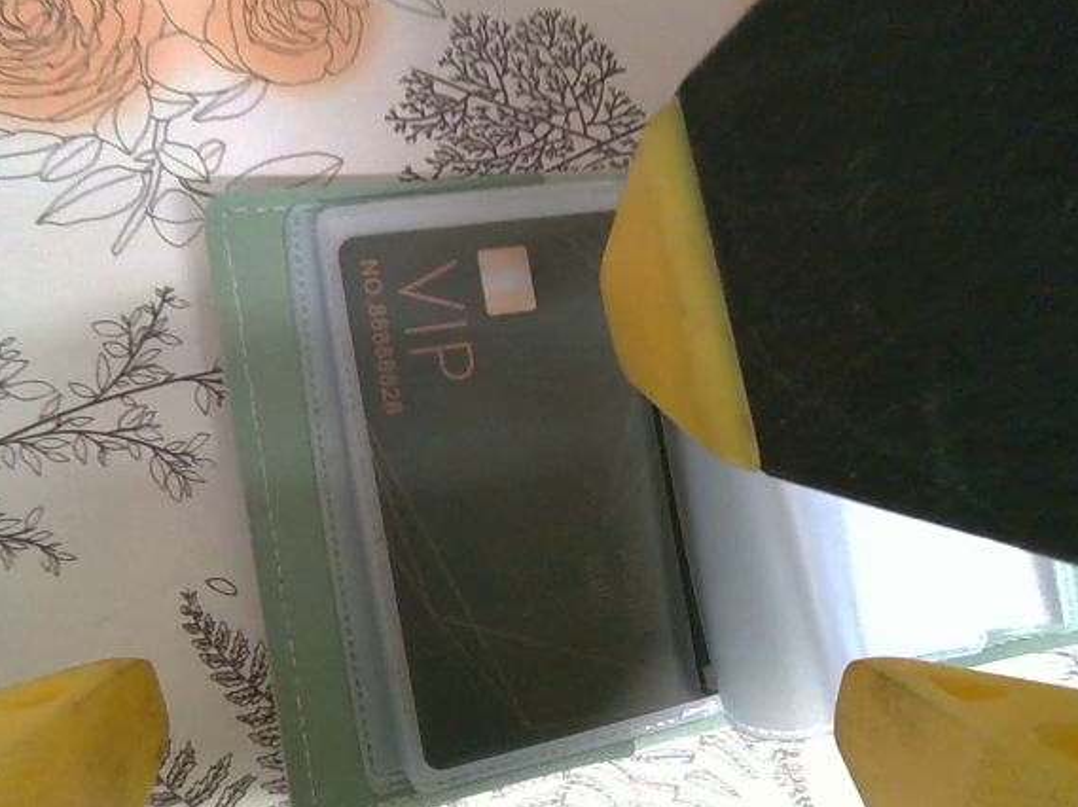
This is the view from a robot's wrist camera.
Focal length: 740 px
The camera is 13.0 cm above the table.
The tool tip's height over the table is 3.6 cm.
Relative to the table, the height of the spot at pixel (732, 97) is 7.4 cm.
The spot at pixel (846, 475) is 7.4 cm above the table.
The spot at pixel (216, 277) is 0.0 cm above the table.
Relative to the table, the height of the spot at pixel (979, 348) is 8.4 cm.
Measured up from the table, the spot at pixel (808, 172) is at 7.8 cm.
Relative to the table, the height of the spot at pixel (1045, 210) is 9.0 cm.
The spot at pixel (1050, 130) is 9.1 cm above the table.
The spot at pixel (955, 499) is 8.0 cm above the table.
